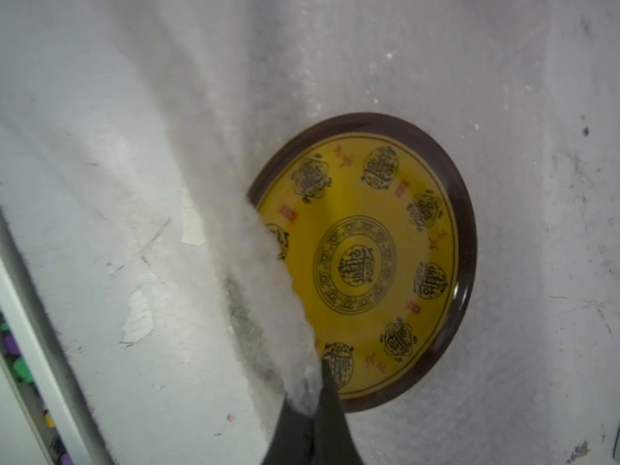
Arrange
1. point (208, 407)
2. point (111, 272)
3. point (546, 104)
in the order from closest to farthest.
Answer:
point (111, 272), point (208, 407), point (546, 104)

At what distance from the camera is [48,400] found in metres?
0.13

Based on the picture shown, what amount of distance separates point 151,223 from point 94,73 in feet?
0.23

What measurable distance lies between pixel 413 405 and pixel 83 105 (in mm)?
264

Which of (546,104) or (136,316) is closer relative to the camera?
(136,316)

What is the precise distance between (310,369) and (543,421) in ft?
0.89

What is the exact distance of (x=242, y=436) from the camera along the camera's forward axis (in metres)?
0.16

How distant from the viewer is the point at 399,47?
0.16m

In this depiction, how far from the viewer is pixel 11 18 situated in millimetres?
115

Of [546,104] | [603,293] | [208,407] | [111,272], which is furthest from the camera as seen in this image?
[603,293]

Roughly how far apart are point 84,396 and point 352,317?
0.15 m

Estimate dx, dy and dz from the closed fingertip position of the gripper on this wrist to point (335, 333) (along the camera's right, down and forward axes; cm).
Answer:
(1.6, 0.8, 6.7)

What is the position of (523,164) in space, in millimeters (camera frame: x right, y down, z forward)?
(158, -47, 193)

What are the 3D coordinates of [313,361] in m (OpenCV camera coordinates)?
(0.001, 0.043, 0.093)

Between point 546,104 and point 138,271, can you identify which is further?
point 546,104

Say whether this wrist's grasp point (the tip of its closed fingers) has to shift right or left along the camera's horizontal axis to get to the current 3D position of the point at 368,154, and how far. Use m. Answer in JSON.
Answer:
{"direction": "right", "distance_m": 0.034}

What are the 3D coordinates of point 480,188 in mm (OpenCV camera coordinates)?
(121, -30, 186)

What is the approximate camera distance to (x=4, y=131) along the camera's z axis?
0.12 metres

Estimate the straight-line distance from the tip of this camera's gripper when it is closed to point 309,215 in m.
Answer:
0.08

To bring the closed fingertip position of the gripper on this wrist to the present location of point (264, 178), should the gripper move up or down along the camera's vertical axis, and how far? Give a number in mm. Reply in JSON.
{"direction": "up", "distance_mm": 78}

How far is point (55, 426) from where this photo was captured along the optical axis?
0.447 ft

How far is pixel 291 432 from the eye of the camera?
0.06m

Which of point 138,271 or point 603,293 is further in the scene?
point 603,293

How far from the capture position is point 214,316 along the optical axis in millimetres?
151

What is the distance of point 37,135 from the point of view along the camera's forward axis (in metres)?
0.12

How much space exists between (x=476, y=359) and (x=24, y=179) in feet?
0.98

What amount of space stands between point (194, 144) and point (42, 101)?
6.8 centimetres
